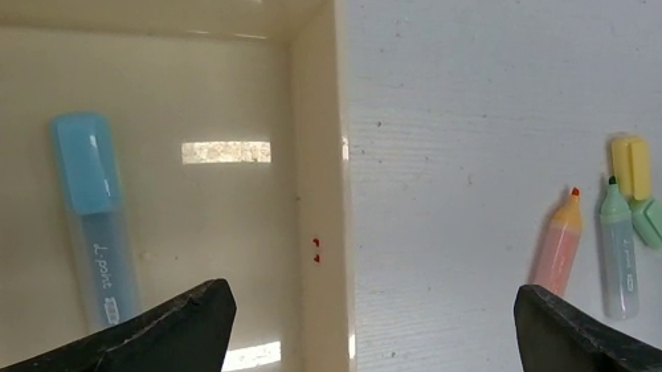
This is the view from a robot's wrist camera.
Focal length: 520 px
What's the left-right separation from the fingertips to the blue highlighter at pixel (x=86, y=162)?
left: 0.130 m
What's the left-right separation from the fingertips to the shallow beige wooden tray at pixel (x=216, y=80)?
left: 0.084 m
Project the fingertip-to-blue highlighter vector onto the approach axis: how long is it?
around 0.088 m
What is the forward (approach-axis) distance from the jaw tips to the shallow beige wooden tray?
around 0.147 m
